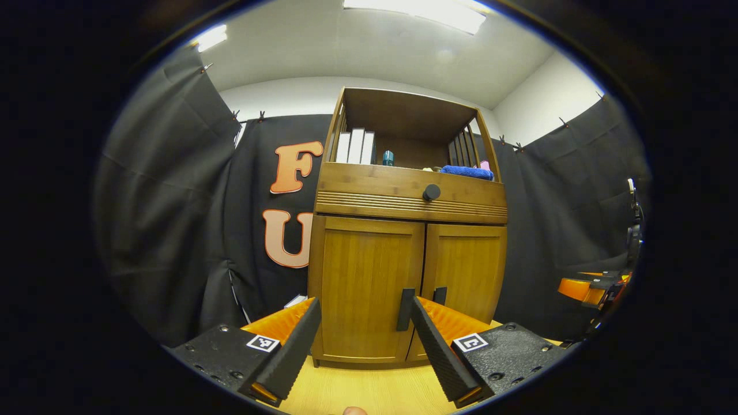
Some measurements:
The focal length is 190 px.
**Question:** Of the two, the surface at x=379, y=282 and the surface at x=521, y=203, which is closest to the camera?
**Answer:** the surface at x=379, y=282

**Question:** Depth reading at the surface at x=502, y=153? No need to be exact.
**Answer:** about 99 cm

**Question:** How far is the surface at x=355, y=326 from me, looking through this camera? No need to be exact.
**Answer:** about 39 cm

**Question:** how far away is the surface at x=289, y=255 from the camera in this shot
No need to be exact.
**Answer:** about 83 cm

